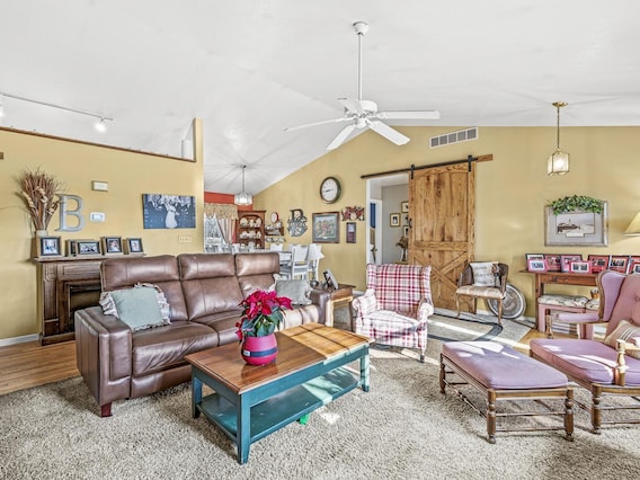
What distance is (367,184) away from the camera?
22.6ft

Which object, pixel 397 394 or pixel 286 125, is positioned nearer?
pixel 397 394

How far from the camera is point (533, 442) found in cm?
204

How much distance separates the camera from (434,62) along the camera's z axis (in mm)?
3031

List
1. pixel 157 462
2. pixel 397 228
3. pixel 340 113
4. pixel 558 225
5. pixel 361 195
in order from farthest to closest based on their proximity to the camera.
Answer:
pixel 397 228, pixel 361 195, pixel 340 113, pixel 558 225, pixel 157 462

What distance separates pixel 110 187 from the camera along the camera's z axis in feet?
14.8

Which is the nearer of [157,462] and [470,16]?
[157,462]

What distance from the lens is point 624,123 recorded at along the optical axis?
399 centimetres

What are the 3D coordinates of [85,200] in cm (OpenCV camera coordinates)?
(-307, -52, 430)

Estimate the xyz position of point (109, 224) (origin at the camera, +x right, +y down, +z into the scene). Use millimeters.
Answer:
(-2874, -208, 4505)

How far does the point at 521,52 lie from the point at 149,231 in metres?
4.85

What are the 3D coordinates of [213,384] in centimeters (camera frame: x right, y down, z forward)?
(-66, 89, 204)

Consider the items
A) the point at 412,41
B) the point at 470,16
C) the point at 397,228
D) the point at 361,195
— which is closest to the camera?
the point at 470,16

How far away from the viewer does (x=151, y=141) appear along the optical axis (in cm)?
558

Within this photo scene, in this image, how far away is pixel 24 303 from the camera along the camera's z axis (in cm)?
391

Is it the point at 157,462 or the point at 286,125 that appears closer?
the point at 157,462

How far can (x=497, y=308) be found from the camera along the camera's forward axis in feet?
16.5

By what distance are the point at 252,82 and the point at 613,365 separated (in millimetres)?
4743

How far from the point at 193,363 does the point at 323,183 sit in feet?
19.3

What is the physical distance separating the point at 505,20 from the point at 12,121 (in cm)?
564

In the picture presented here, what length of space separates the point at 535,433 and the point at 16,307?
5247 mm

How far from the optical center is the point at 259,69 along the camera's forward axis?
380cm

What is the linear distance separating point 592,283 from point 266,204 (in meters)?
7.03
